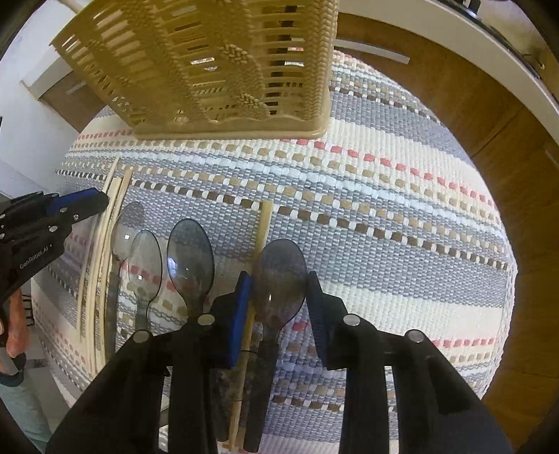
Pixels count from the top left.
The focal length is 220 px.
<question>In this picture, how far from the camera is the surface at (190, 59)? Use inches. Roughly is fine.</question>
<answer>3 inches</answer>
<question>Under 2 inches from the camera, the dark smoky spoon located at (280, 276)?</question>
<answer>no</answer>
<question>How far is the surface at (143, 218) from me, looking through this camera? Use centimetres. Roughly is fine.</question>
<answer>15 centimetres</answer>
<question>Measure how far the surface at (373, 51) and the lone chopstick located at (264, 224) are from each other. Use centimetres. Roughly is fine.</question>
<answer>23 centimetres</answer>
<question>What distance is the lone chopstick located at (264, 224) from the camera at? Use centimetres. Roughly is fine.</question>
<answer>14 centimetres</answer>
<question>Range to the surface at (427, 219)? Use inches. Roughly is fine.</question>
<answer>5 inches</answer>
